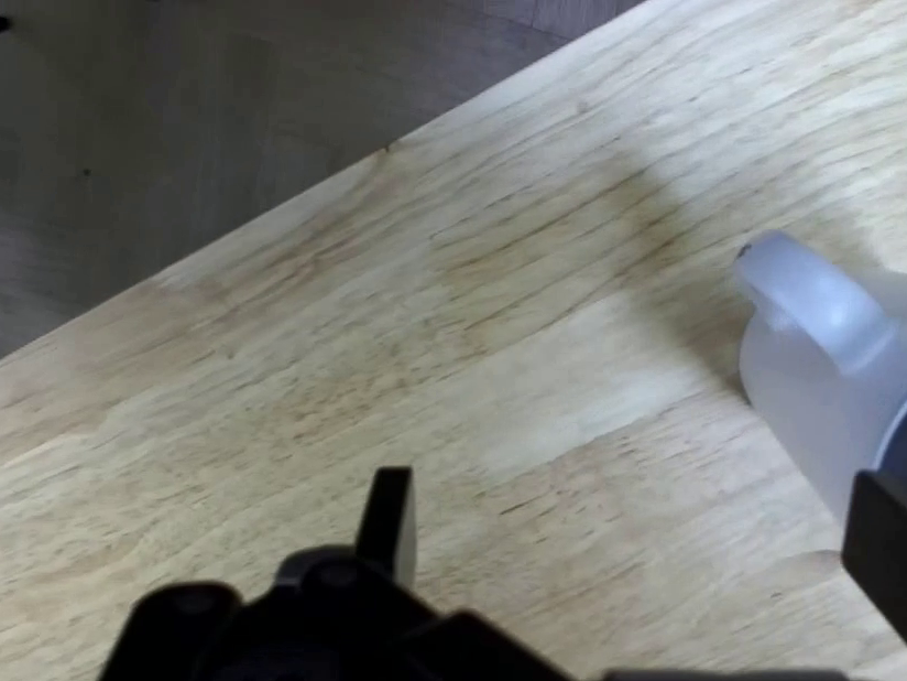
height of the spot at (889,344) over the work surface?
10.6 cm
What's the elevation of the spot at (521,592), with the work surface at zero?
0.0 cm
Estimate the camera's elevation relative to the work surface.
30.7 cm
